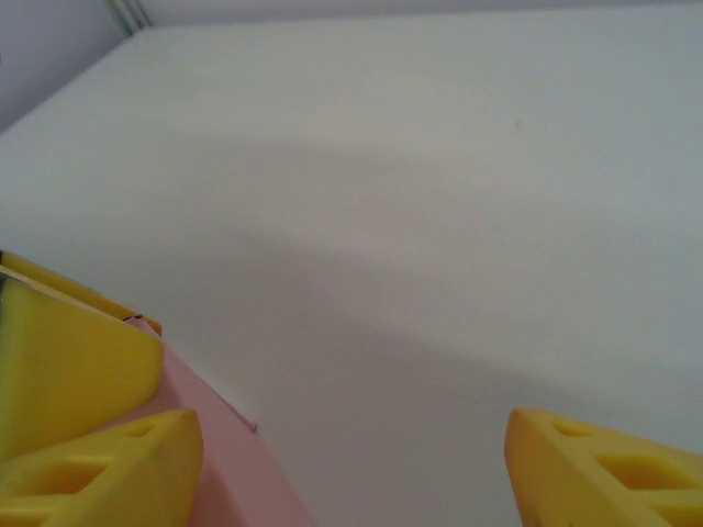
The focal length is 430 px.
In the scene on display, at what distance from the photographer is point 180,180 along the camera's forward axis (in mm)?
360

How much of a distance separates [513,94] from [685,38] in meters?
0.13

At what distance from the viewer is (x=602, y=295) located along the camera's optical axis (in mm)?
205

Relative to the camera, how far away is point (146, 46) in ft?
1.94

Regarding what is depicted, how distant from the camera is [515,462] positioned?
0.09 meters

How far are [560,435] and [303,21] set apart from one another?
54.0cm

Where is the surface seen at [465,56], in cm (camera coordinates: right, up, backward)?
(9.6, 17.8, -36.7)

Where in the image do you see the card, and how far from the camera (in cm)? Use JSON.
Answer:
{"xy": [236, 483], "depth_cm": 19.1}

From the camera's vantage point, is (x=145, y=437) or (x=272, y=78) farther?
(x=272, y=78)

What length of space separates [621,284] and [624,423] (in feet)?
0.22

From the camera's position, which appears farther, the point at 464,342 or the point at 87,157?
the point at 87,157

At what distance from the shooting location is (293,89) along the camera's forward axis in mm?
408

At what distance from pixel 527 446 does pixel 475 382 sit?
0.375 ft

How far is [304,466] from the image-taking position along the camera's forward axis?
191mm

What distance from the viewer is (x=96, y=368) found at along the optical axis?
0.10 meters

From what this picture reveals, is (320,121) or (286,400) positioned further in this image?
(320,121)

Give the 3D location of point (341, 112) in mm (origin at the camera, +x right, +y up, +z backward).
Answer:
(-10, 127, -363)

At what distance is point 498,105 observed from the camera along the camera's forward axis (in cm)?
31.5
